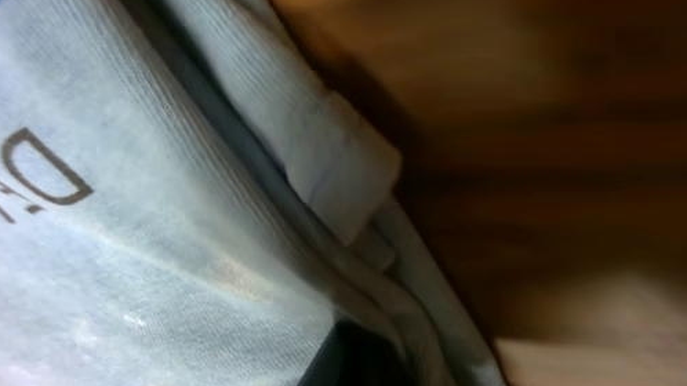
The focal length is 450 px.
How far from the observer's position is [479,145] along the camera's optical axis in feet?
0.232

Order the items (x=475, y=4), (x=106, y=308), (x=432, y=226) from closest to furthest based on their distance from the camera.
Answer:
(x=475, y=4) → (x=432, y=226) → (x=106, y=308)

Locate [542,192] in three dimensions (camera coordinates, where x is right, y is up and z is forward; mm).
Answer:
(32, 0, 70)

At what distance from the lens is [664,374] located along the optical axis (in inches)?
2.90

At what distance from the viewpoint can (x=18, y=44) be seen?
0.088 meters

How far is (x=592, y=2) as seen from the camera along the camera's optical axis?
55mm

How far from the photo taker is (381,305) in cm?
8.8

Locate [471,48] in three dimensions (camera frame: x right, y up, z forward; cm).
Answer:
(1.9, 2.1, 6.4)

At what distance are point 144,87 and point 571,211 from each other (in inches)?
3.04

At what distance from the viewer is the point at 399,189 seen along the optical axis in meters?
0.081

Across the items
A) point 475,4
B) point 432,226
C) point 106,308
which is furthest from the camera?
point 106,308

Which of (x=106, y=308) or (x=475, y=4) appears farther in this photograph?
(x=106, y=308)

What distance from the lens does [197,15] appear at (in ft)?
0.255

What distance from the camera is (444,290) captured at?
0.085m

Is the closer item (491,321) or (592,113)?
(592,113)

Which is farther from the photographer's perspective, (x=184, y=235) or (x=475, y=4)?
(x=184, y=235)

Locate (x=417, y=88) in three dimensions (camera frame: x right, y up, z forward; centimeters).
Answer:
(1.2, 1.7, 7.1)

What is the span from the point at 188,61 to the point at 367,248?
0.159ft

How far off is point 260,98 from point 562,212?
0.054 m

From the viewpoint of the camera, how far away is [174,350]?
11.7 cm

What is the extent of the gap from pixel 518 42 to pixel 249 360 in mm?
90

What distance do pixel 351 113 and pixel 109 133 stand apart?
0.167 ft

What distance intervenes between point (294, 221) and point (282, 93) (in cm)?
2.5
